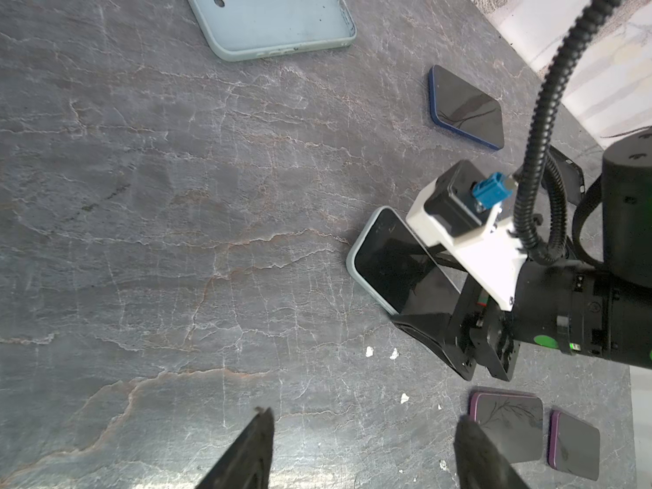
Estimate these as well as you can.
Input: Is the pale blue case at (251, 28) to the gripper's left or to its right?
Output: left
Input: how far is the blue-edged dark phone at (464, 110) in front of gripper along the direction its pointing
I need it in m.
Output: 0.364 m
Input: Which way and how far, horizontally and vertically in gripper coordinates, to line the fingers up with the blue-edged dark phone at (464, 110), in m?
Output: 0.136 m to the right, then 0.078 m up
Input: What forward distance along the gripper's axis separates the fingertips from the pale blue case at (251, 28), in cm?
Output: 24.1 cm
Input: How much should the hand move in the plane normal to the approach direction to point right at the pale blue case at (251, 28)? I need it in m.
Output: 0.092 m to the left, then 0.140 m up
